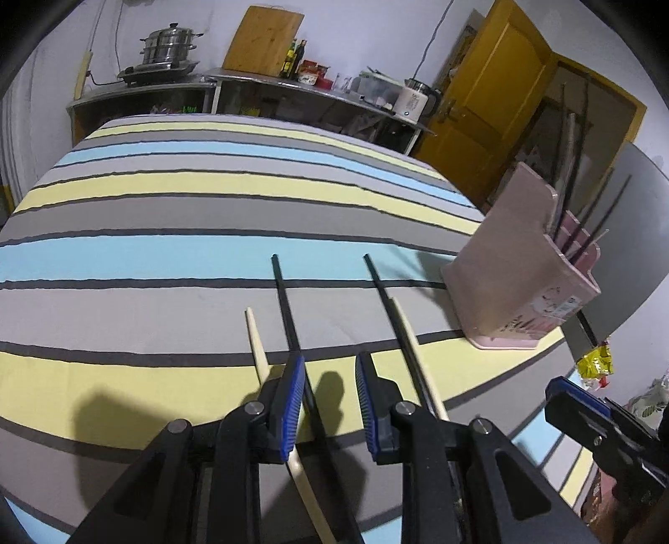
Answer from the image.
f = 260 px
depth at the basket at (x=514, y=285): 162 mm
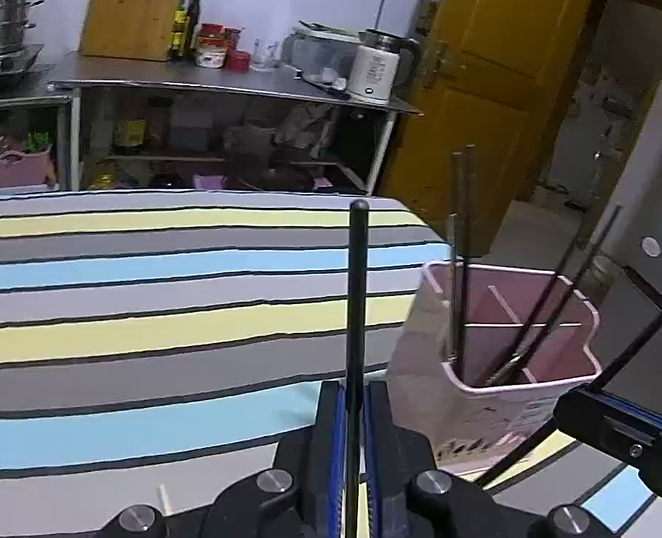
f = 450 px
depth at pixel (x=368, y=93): 1354 mm
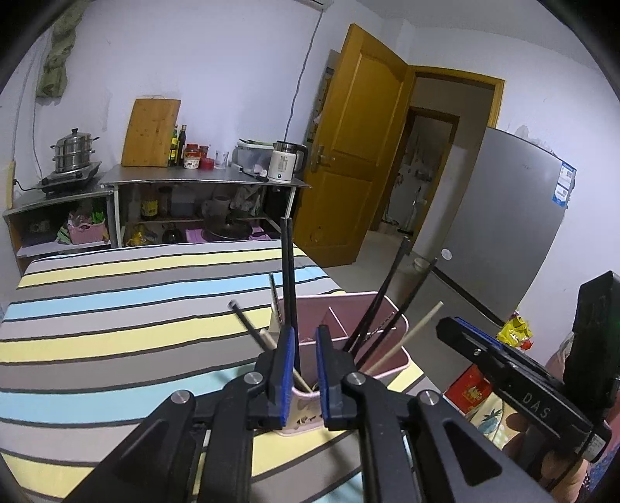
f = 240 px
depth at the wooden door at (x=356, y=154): 1577 mm
